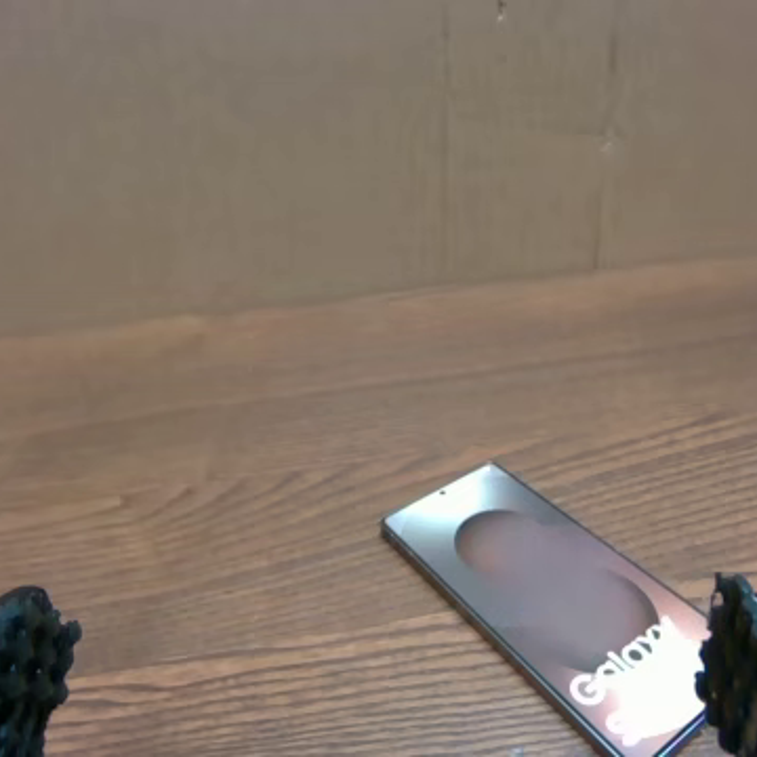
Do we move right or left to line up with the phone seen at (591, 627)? right
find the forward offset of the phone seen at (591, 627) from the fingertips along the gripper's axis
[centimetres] 14.0 centimetres
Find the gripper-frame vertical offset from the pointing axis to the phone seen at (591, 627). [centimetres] 14.7 centimetres down
